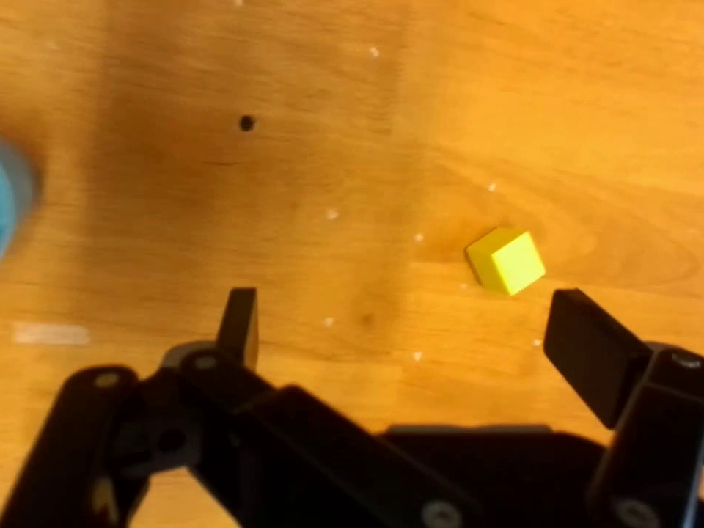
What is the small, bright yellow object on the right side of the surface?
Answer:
A cube-shaped block
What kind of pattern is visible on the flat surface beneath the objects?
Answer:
Wood grain
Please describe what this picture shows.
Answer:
The picture shows a robotic gripper with black fingers above a wooden surface that holds a small yellow cube, with part of a blue object visible at the left edge.
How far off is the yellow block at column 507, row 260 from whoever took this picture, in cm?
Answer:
34.5
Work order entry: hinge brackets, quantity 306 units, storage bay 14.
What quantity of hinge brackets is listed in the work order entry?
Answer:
The listed quantity of hinge brackets is 306 units.
